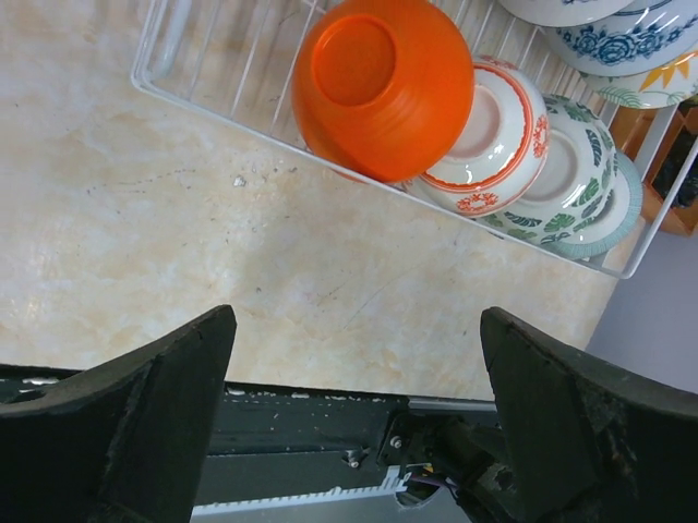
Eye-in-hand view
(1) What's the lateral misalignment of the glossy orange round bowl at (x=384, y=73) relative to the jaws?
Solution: 1.3 cm right.
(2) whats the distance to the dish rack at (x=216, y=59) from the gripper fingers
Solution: Approx. 22.6 cm.
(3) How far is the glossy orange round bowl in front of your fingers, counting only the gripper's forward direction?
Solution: Approx. 12.5 cm.
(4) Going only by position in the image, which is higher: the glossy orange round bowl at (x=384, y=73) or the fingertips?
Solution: The glossy orange round bowl at (x=384, y=73).
